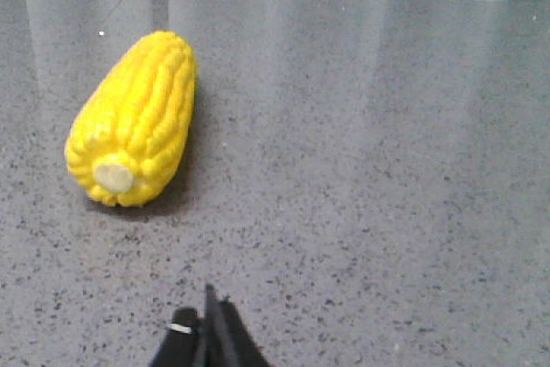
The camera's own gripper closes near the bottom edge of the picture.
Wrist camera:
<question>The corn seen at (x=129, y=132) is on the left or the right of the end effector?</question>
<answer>left</answer>
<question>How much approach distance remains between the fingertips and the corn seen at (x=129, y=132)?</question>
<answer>13.6 cm</answer>
